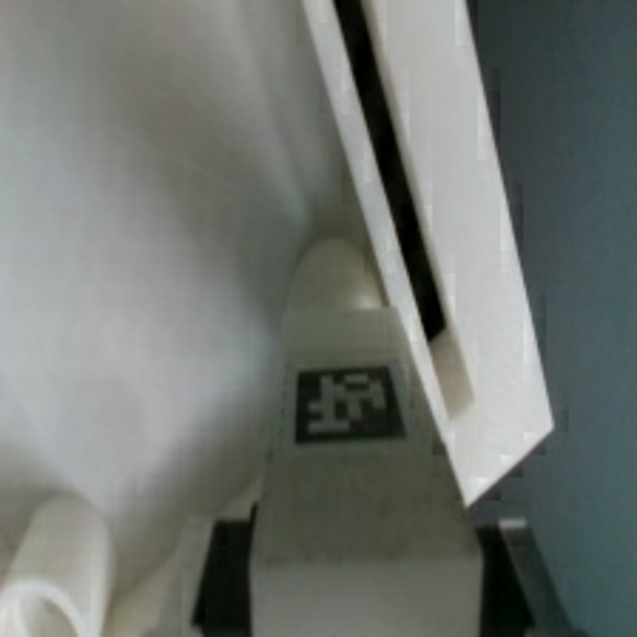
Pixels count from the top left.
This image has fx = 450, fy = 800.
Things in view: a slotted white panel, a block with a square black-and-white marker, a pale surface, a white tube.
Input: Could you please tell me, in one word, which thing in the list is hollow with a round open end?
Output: Tube
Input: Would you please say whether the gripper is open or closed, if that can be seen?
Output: It isn't clear from this view whether the gripper is open or closed.
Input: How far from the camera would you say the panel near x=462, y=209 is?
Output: roughly 120 mm
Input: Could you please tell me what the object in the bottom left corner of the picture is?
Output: A white, hollow cylinder
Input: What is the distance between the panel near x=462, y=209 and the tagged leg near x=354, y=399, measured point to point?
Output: roughly 54 mm
